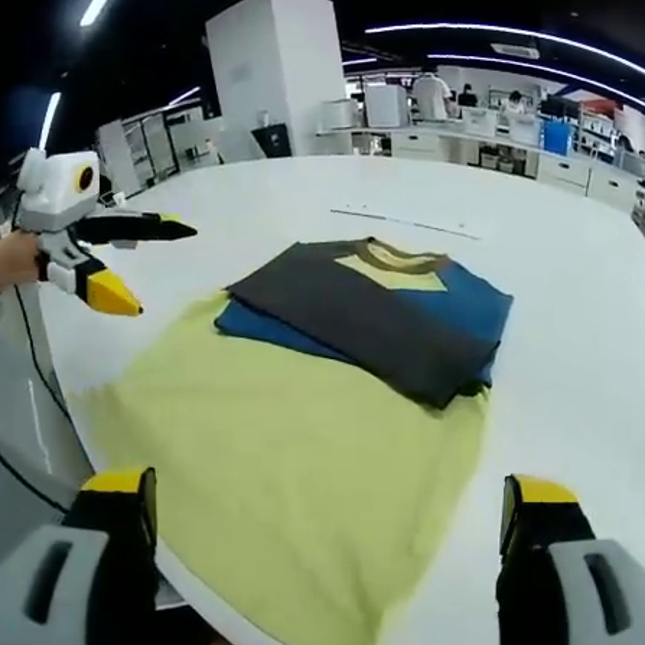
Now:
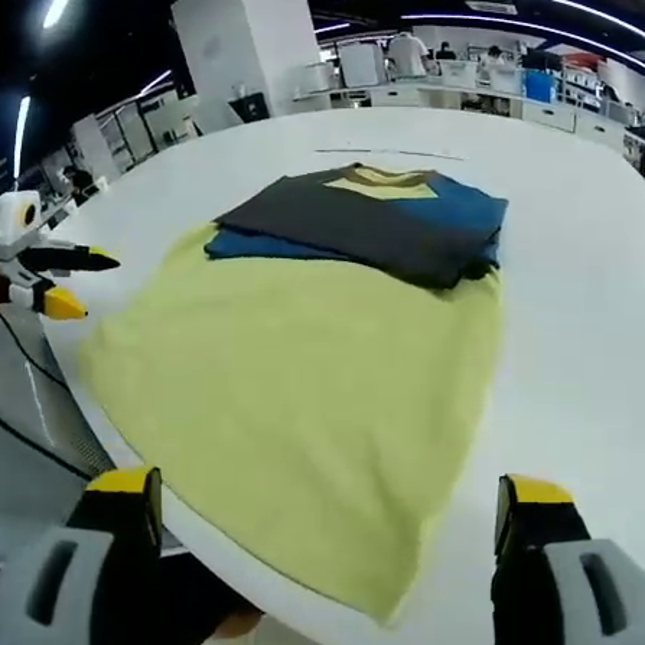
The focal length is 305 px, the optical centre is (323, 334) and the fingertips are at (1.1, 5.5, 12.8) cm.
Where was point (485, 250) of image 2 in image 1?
[483, 369]
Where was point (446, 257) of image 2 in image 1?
[446, 373]
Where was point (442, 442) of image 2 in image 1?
[410, 553]
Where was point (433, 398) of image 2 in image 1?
[408, 516]
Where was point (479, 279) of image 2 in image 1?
[471, 396]
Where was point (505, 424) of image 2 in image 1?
[468, 543]
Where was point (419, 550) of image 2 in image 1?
[379, 632]
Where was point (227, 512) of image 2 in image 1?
[223, 580]
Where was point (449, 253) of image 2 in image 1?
[449, 368]
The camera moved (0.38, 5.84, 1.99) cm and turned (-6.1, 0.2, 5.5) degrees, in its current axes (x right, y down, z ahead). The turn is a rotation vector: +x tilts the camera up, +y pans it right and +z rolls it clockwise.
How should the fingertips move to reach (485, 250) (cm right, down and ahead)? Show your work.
Same point in image 1: (483, 369)
Lens distortion: too large to triangulate
Estimated depth ≈ 21.3 cm
Right of the camera ≈ 12.9 cm
Down from the camera ≈ -6.7 cm
From the fingertips = (right, down, depth) − fingertips = (12.9, -6.7, 21.3) − (1.1, 5.5, 12.8) = (11.8, -12.2, 8.5) cm
Between the fingers? no
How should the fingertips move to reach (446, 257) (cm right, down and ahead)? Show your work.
Same point in image 1: (446, 373)
Lens distortion: too large to triangulate
Estimated depth ≈ 22.7 cm
Right of the camera ≈ 9.9 cm
Down from the camera ≈ -6.2 cm
From the fingertips = (right, down, depth) − fingertips = (9.9, -6.2, 22.7) − (1.1, 5.5, 12.8) = (8.8, -11.7, 9.9) cm
Between the fingers? no
